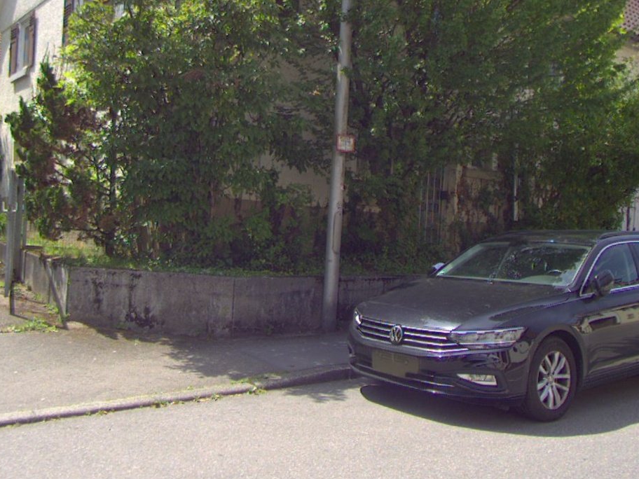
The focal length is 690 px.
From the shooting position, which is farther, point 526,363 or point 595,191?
point 595,191

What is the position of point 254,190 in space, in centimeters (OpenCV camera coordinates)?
(-84, -59, 869)

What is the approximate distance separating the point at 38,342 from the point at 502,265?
506 centimetres

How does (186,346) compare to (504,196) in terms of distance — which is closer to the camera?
(186,346)

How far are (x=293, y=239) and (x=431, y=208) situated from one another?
4.61 metres

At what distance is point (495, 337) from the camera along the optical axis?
555 centimetres

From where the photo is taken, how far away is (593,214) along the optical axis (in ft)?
43.8

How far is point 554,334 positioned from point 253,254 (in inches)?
162

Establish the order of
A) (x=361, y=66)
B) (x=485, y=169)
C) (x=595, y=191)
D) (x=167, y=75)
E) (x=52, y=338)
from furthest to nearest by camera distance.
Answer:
(x=485, y=169)
(x=595, y=191)
(x=361, y=66)
(x=167, y=75)
(x=52, y=338)

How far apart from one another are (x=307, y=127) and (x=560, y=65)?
11.6 ft

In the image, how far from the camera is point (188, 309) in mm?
7841

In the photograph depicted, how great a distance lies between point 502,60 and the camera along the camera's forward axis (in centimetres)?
888

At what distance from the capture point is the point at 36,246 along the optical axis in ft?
33.0

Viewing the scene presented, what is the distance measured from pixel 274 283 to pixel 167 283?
126 cm

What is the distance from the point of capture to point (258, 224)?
853 centimetres

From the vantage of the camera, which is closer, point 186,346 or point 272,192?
point 186,346

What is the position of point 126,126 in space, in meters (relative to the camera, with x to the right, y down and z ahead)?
(-2.35, -1.32, 8.14)

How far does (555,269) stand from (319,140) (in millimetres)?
3633

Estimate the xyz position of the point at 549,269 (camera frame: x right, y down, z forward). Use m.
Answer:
(2.65, 0.33, 8.55)

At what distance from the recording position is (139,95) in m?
7.60

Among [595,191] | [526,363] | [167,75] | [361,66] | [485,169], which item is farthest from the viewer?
[485,169]

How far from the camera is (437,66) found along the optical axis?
8169mm

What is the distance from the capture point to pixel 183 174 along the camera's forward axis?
8211 millimetres
